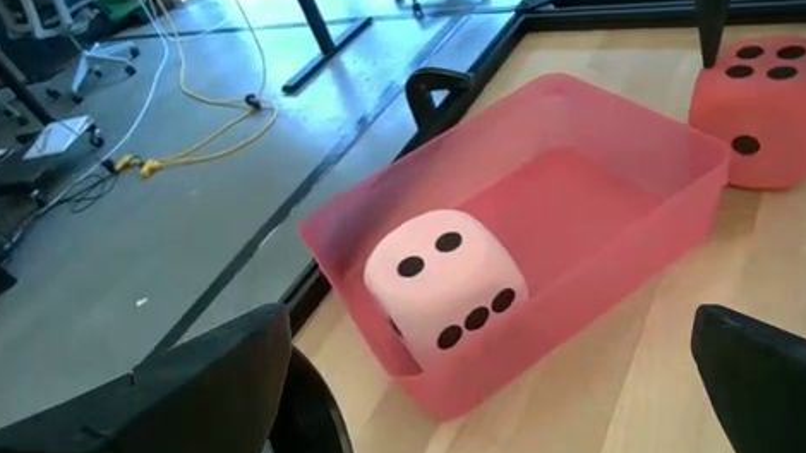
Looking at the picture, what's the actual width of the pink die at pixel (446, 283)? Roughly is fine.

Looks like 8 centimetres.

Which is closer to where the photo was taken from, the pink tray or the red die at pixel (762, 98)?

the red die

